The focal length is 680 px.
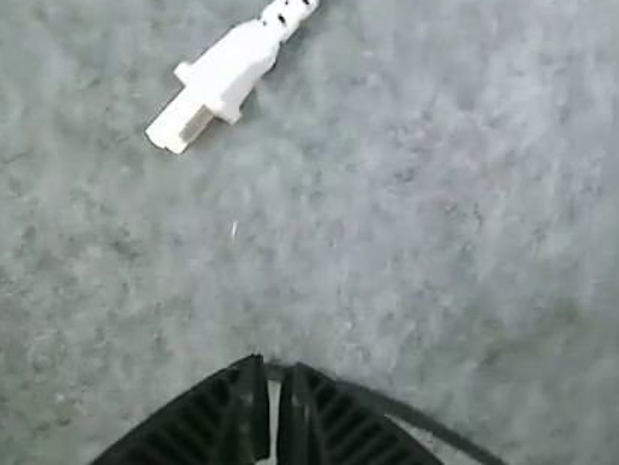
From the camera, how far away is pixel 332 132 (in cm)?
19.2

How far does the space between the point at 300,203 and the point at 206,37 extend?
0.051m

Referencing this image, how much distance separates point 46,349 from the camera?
213 millimetres

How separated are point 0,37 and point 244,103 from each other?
64mm

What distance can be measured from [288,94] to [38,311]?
100 millimetres

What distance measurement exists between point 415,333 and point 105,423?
105 mm

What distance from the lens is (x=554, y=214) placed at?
0.659 ft

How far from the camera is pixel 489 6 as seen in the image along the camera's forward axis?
0.181 metres

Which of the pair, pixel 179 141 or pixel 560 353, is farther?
pixel 560 353

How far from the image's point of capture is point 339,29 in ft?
0.599

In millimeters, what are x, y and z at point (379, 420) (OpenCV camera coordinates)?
(12, 31, 112)

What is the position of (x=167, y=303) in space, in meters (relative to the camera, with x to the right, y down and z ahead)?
(-0.043, 0.022, 0.208)

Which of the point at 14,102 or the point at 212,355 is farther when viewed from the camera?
the point at 212,355

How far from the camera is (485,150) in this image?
194 mm

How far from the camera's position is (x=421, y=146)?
19.3 centimetres

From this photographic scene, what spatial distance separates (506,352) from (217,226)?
0.100 m

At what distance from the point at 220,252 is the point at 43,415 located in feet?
0.269

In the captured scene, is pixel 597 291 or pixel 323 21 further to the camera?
pixel 597 291

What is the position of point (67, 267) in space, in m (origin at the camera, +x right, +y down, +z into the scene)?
(-0.072, 0.010, 0.204)

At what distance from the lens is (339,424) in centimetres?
11.3

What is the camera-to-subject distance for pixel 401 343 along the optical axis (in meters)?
0.215
